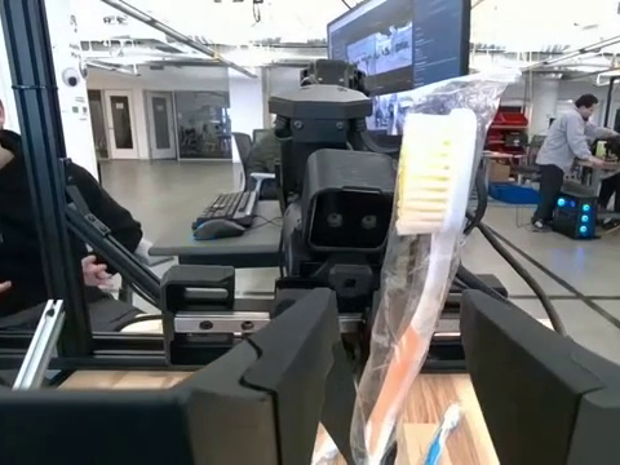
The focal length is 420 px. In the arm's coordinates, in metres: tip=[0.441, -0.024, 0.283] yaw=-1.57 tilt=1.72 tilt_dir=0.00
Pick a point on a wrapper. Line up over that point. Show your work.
Wrapper: at (410, 271)
Spot straight below the gripper: (397, 305)
Error right in the picture ~ 0.005 m
Error up in the picture ~ 0.014 m
Picture right, in the arm's axes = (cos(yaw), sin(yaw)) = (cos(-1.57), sin(-1.57)) = (0.001, -1.000)
Picture up, in the arm's axes = (-sin(yaw), cos(yaw)) = (1.000, 0.001)
Move = error right * picture right + error up * picture up = 0.005 * (0.001, -1.000) + 0.014 * (1.000, 0.001) = (0.014, -0.005) m
Target = tip + move = (0.441, -0.024) + (0.014, -0.005) = (0.455, -0.029) m
Length of the move = sqrt(0.014**2 + (-0.005)**2) = 0.015 m
Lined up already (within 0.02 m)? 0.015 < 0.02, so yes
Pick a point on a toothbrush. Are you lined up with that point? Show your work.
Toothbrush: at (450, 424)
Spot straight below the gripper: (397, 305)
Error right in the picture ~ 0.104 m
Error up in the picture ~ 0.333 m (as if seen from straight overhead; perspective puts the point's pixel below the landing spot)
Picture right, in the arm's axes = (cos(yaw), sin(yaw)) = (cos(-1.57), sin(-1.57)) = (0.001, -1.000)
Picture up, in the arm's axes = (-sin(yaw), cos(yaw)) = (1.000, 0.001)
Move = error right * picture right + error up * picture up = 0.104 * (0.001, -1.000) + 0.333 * (1.000, 0.001) = (0.333, -0.104) m
Target = tip + move = (0.441, -0.024) + (0.333, -0.104) = (0.774, -0.128) m
Length of the move = sqrt(0.333**2 + (-0.104)**2) = 0.349 m
Lined up (within 0.02 m)? 0.349 >= 0.02, so no
